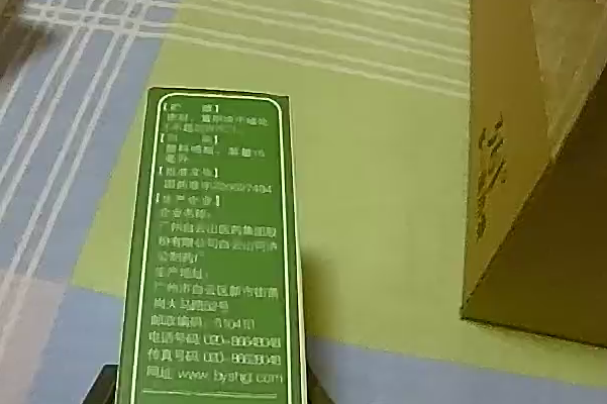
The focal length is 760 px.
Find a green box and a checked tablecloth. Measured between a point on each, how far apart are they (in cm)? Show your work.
Green box: at (213, 297), depth: about 11.0 cm
Checked tablecloth: at (105, 5), depth: about 25.5 cm
Offset in the image plane: about 8.9 cm
Depth offset = 25.5 - 11.0 = 14.5 cm
Total distance = sqrt(offset in the image plane^2 + depth offset^2) = sqrt(8.9^2 + 14.5^2) = 17.0 cm
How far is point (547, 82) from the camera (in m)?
0.147
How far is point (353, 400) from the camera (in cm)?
17.3
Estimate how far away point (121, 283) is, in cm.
19.0
